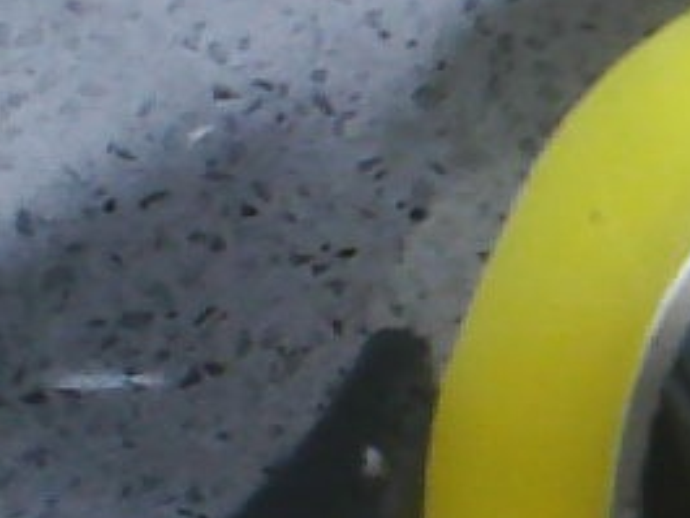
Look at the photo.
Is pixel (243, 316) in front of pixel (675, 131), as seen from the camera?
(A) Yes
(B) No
B
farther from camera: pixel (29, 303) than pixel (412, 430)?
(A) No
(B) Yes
B
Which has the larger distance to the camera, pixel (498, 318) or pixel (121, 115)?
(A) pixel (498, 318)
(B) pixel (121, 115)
B
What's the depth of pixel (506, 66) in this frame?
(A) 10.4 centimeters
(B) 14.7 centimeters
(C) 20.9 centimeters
B
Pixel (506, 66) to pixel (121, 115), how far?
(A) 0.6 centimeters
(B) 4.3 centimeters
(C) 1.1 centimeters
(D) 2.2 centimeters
B
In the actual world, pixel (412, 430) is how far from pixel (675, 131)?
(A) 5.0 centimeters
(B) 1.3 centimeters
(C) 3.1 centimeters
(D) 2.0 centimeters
C
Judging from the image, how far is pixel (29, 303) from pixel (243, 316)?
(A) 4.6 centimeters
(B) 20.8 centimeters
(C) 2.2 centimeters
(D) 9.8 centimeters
C
